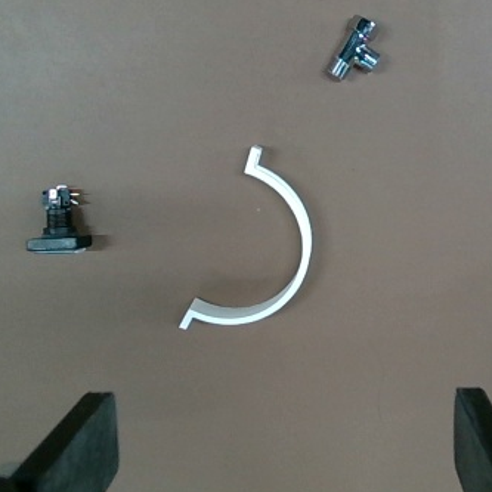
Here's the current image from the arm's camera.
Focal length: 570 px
The along-axis distance from the fingertips to the white curved strip near [204, 312] works out to 0.389 metres.
The range from the camera to the small metal fitting near [358, 55] is 0.522 metres.
To line the gripper up with the small metal fitting near [358, 55], it should move 0.040 metres to the right and 0.150 metres up.
Relative to the end effector, the white curved strip near [204, 312] falls on the left.
